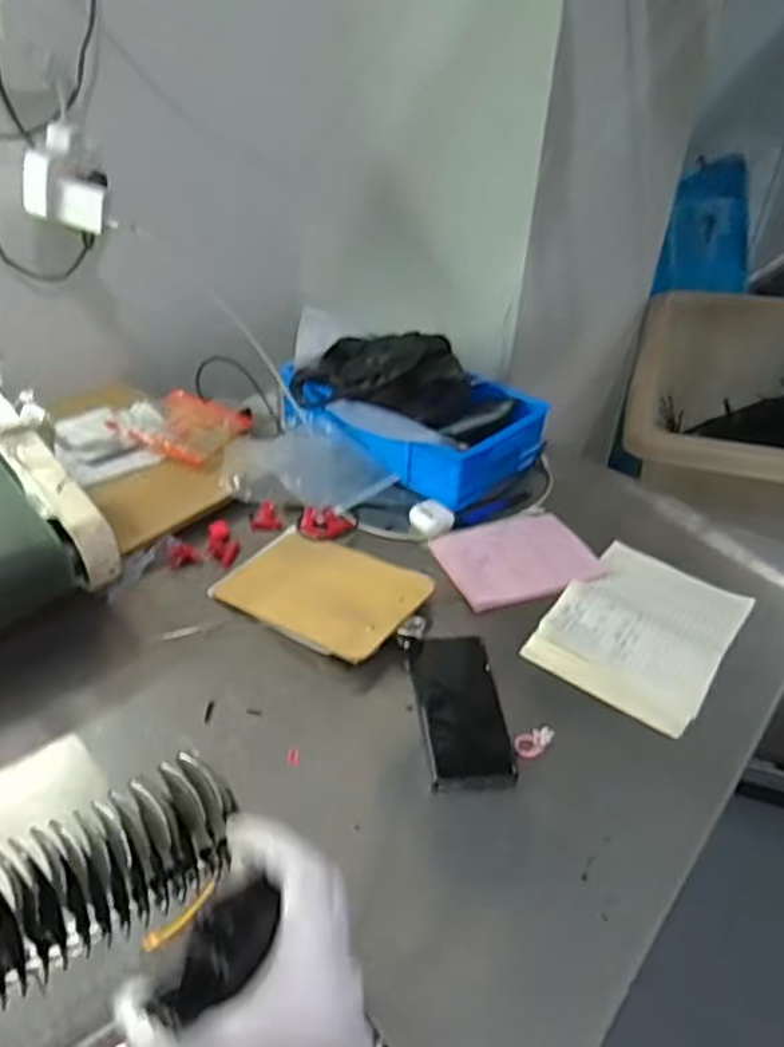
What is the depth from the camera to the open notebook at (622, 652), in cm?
82.3
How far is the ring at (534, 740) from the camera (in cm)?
70.3
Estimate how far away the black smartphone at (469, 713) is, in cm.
73.4
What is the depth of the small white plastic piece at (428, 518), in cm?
94.8
